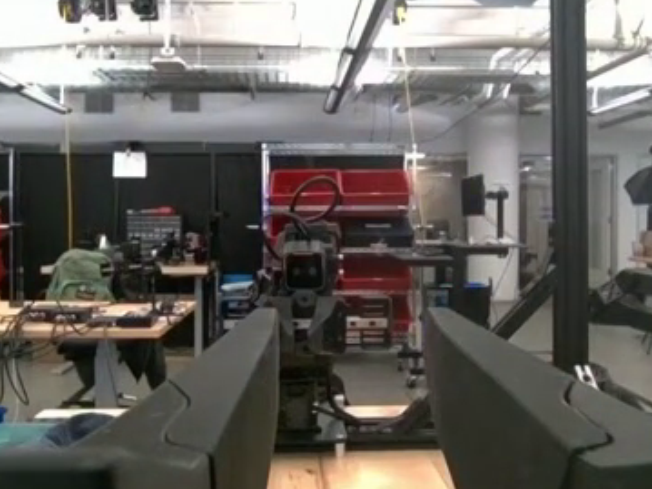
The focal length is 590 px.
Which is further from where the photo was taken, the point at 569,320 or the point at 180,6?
the point at 180,6

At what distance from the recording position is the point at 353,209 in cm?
409.4

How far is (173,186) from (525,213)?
253.8cm

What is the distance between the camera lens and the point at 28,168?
3948 millimetres

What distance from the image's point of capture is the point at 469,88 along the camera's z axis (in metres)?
4.564

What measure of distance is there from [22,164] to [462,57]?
10.715 ft

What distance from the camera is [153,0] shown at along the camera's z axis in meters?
3.634

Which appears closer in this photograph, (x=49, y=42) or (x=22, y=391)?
(x=22, y=391)

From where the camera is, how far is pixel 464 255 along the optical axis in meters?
3.886

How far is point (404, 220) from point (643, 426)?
13.433 ft

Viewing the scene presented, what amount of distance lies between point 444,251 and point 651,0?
2.115 meters

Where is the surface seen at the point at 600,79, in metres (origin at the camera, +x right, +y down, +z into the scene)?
(2.043, -1.236, 4.441)

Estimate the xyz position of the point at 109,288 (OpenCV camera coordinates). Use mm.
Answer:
(-934, 188, 2499)

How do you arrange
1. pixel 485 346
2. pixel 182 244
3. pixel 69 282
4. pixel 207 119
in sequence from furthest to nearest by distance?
pixel 207 119 → pixel 182 244 → pixel 69 282 → pixel 485 346

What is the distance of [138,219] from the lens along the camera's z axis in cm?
377.4

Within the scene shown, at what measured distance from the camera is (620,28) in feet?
12.988

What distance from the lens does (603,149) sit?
176.33 inches

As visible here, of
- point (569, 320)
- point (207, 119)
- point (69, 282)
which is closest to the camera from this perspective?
point (569, 320)

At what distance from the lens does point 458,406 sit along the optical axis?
89 mm

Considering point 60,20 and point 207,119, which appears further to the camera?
point 207,119

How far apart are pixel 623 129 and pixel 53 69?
4309 mm

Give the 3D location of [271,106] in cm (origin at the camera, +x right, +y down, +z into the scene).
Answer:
(-42.7, -107.1, 453.6)

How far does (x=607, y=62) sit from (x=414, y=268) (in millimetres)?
2042
